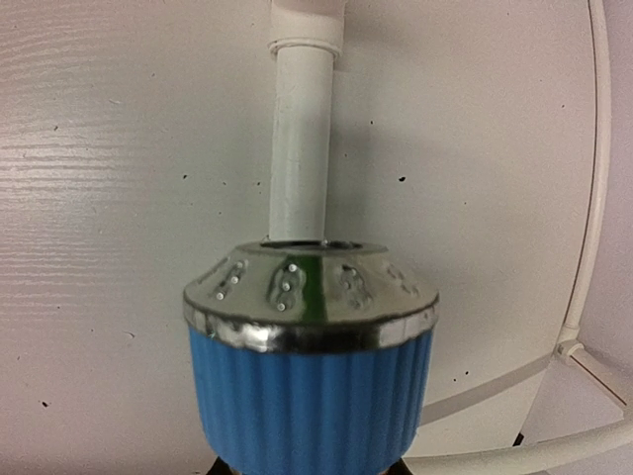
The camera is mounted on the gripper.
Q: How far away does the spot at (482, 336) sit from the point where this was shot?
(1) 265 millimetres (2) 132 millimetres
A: 1
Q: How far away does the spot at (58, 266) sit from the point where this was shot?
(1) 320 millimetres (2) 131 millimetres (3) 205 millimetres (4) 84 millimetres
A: 2
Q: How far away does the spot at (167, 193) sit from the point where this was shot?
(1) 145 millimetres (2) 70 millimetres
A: 1
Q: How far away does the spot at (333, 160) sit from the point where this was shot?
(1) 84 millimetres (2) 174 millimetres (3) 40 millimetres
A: 2
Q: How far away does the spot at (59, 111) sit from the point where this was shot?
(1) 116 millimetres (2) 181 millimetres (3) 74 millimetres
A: 1
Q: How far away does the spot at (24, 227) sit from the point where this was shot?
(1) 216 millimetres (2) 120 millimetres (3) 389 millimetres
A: 2
